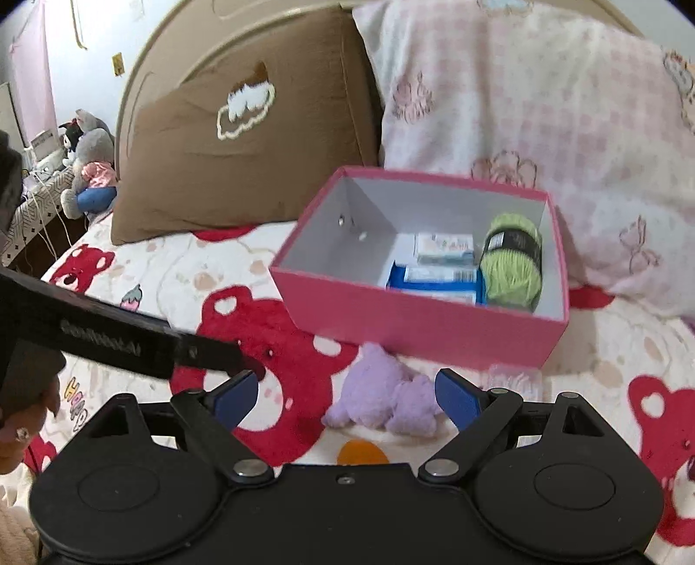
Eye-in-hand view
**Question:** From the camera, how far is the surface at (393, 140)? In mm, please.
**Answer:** 431

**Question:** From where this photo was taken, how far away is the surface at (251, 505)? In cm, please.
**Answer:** 4.5

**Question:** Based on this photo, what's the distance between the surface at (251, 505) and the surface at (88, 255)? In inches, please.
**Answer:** 32.9

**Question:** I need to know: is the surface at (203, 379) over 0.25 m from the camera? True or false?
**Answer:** True

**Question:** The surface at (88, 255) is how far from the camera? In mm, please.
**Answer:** 597

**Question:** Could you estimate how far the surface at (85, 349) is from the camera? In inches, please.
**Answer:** 3.8

